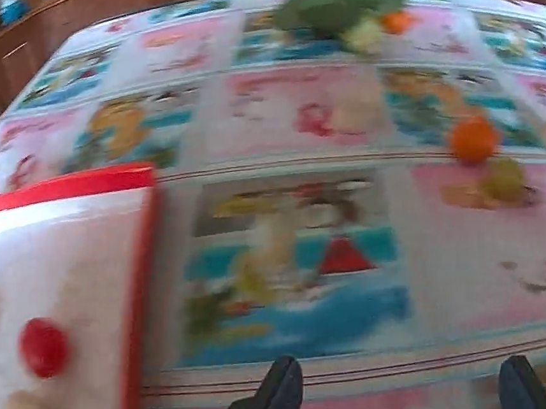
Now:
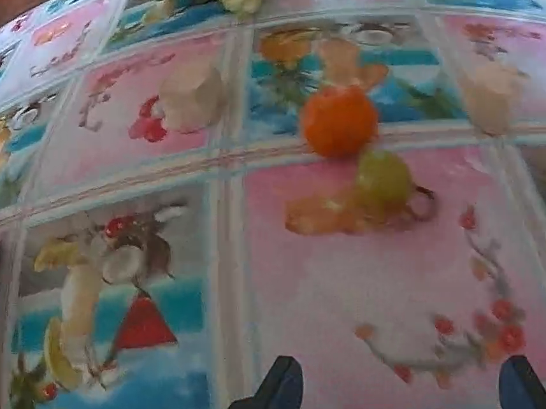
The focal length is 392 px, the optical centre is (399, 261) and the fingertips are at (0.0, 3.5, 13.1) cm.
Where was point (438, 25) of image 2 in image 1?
[510, 81]
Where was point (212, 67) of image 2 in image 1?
[362, 91]
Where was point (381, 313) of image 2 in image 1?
[514, 256]
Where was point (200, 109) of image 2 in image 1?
[361, 119]
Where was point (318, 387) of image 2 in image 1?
[482, 298]
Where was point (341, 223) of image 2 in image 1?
[479, 202]
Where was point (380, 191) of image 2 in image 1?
[503, 185]
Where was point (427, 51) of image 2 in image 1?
[508, 100]
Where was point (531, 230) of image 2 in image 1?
out of view
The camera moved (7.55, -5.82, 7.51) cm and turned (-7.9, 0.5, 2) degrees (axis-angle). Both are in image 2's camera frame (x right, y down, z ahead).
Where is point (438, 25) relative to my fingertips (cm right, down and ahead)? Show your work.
Match in image 1: (510, 81)
Lens distortion: too large to triangulate
Depth by eye ≈ 25.9 cm
Right of the camera ≈ 2.9 cm
Down from the camera ≈ -17.9 cm
Offset = (right, down, depth) - fingertips = (2.9, -17.9, 25.9) - (0.0, 3.5, 13.1) = (2.9, -21.4, 12.8) cm
Is that point where the fingertips would close? no
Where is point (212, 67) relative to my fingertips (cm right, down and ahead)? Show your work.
Match in image 1: (362, 91)
Lens distortion: too large to triangulate
Depth by eye ≈ 17.0 cm
Right of the camera ≈ -9.8 cm
Down from the camera ≈ -10.1 cm
Offset = (right, down, depth) - fingertips = (-9.8, -10.1, 17.0) - (0.0, 3.5, 13.1) = (-9.8, -13.6, 3.9) cm
Is that point where the fingertips would close? no
